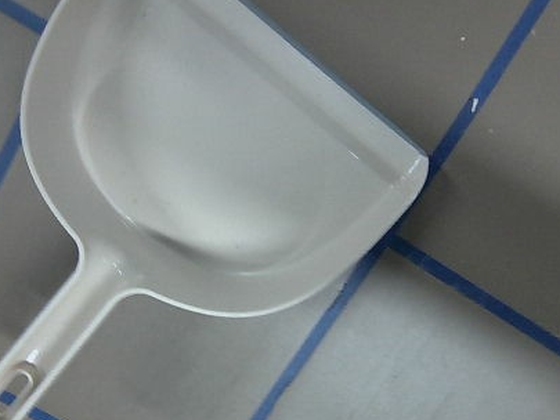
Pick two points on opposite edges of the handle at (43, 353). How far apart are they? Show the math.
Real size ≈ 3.2 cm
Edge pixels: (22, 335), (62, 369)
Size in pixels = √((62 − 22)² + (369 − 335)²) = 52 px
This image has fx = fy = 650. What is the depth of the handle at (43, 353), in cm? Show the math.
Depth = focal length × real size ÷ size in pixels = 650 × 3.2 ÷ 52 = 40.0 cm
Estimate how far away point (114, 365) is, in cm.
45.4
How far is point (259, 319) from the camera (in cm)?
44.3
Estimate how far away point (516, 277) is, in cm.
43.2
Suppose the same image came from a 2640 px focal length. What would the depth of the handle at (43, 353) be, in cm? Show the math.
Depth = focal length × real size ÷ size in pixels = 2640 × 3.2 ÷ 52 = 162.5 cm
